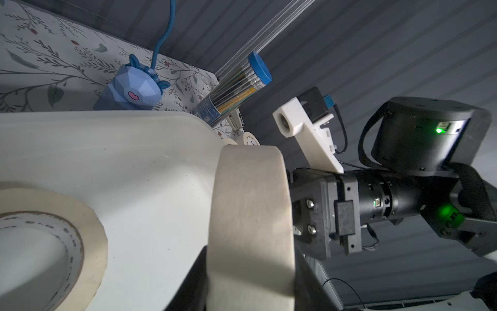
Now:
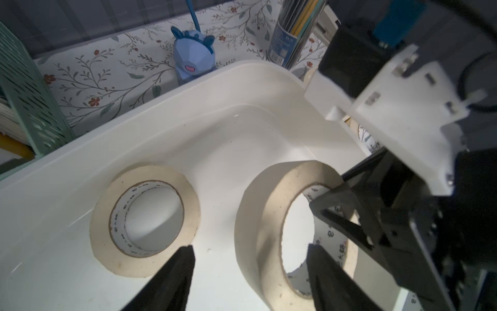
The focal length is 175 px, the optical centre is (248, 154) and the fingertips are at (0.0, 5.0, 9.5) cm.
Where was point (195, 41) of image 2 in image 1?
[151, 78]
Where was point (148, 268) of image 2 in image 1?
out of view
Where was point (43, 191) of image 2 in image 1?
out of view
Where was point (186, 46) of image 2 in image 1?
[140, 77]
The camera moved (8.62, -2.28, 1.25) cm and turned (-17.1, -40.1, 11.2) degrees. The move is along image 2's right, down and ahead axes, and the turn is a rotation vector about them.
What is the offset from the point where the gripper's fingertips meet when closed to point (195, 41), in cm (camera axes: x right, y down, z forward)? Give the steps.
Same point in image 1: (151, 78)
Lens distortion: small
Corrected for the turn = (151, 78) rotated by (17.1, 40.1, -11.2) degrees = (260, 32)
Parallax in x = 260 - 195 = 65 px
Pixels from centre = 260 - 248 = 12 px
Depth = (focal length * move right - pixels from centre * move ahead) / parallax = (175 * 8.62 - 12 * 1.25) / 65 = (1508.5 - 15) / 65 = 1493.5 / 65 = 23.0 cm
Right of the camera ≈ -7.0 cm
Down from the camera ≈ -13.9 cm
Offset = (right, down, depth) - fingertips = (-7.0, -13.9, 23.0) - (0.0, 5.0, 9.5) = (-7.0, -18.9, 13.5) cm
Between the fingers? no
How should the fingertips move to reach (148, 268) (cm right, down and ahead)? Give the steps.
Same point in image 1: out of view, so can't triangulate
Depth by eye ≈ 19.4 cm
Right of the camera ≈ -11.1 cm
Down from the camera ≈ 11.8 cm
Offset = (right, down, depth) - fingertips = (-11.1, 11.8, 19.4) - (0.0, 5.0, 9.5) = (-11.1, 6.8, 9.9) cm
Between the fingers? no
